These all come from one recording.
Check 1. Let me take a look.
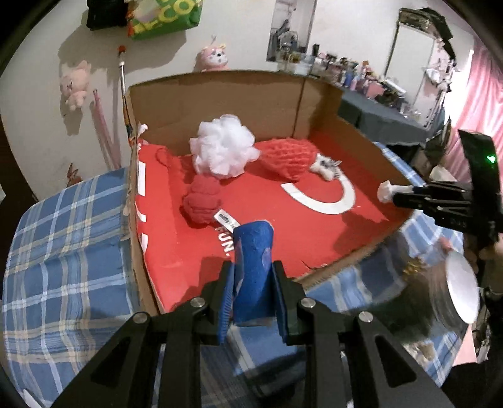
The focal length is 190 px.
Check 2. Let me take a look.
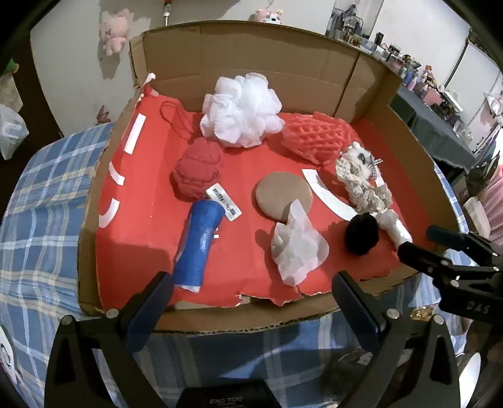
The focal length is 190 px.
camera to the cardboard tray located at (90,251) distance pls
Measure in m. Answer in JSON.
{"value_m": 0.087}
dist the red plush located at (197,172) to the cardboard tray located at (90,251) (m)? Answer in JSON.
{"value_m": 0.106}
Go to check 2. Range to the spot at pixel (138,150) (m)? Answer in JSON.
{"value_m": 0.158}
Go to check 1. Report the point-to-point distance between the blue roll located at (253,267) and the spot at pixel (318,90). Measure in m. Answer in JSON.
{"value_m": 0.346}
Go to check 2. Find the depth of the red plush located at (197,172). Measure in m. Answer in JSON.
{"value_m": 0.157}
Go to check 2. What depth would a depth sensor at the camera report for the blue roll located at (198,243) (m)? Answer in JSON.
{"value_m": 0.141}
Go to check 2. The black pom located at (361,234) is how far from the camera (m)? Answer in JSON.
{"value_m": 0.150}
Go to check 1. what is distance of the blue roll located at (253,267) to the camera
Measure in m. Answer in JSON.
{"value_m": 0.115}
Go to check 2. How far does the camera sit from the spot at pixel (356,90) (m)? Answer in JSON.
{"value_m": 0.220}
